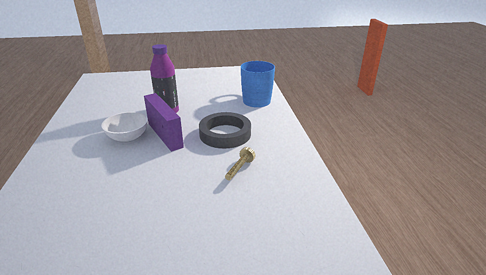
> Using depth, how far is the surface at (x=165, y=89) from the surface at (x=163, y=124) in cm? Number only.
13.0
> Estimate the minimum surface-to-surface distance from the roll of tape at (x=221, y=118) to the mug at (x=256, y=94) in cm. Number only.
8.3
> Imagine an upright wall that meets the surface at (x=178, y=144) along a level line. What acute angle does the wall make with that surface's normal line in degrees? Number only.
90
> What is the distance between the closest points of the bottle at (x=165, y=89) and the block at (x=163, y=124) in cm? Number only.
2.5
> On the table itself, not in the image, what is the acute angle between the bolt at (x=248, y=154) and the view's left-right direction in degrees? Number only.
63
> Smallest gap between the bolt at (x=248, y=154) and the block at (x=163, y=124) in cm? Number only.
11.5
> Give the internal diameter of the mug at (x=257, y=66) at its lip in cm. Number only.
7.7
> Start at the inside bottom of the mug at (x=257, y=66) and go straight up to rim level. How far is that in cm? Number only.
8.1
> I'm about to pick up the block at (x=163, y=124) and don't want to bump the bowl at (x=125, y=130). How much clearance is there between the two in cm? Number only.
0.9
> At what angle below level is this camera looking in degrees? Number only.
32
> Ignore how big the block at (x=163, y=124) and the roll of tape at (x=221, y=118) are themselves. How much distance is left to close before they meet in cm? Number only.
4.0
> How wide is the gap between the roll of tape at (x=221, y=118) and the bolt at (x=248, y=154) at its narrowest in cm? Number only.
3.7
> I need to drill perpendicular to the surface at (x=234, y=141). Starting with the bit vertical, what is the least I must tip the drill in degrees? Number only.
90
